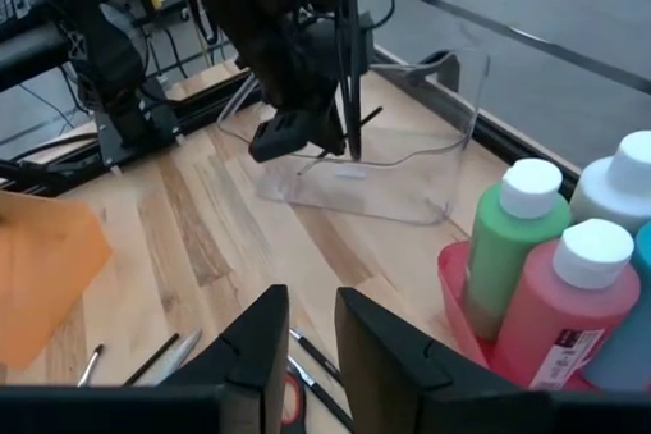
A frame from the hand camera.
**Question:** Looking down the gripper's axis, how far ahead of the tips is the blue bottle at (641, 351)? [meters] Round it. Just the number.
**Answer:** 0.11

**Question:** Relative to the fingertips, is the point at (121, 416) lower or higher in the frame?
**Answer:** lower

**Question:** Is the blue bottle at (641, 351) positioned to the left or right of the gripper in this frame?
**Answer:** right

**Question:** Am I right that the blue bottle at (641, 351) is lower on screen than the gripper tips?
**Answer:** yes

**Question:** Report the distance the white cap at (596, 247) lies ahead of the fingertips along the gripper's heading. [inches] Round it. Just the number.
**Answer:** 3

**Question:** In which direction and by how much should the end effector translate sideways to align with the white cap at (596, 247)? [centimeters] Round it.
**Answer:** right: 14

